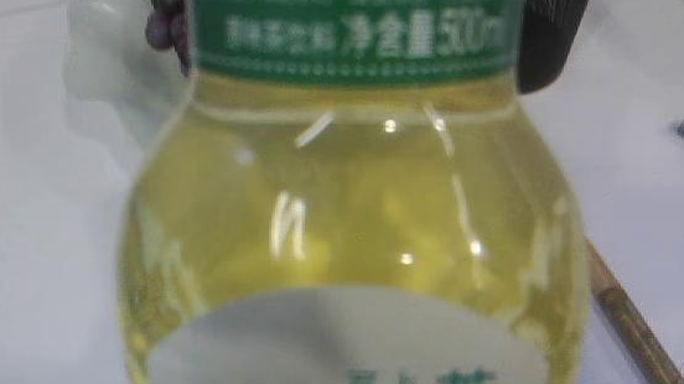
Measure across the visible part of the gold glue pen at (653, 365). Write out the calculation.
Physical span: about 1.4 cm
Edge pixels: (642, 372), (668, 356)
Apparent span = sqrt((668 - 642)^2 + (372 - 356)^2) = 31 px
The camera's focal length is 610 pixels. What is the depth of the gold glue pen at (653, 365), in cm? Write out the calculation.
Depth = focal length * physical span / apparent span = 610 * 1.4 / 31 = 27.5 cm
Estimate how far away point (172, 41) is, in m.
0.372
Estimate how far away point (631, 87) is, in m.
0.399
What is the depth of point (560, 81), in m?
0.405
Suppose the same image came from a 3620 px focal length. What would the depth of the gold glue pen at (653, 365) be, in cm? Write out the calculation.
Depth = focal length * physical span / apparent span = 3620 * 1.4 / 31 = 163.5 cm
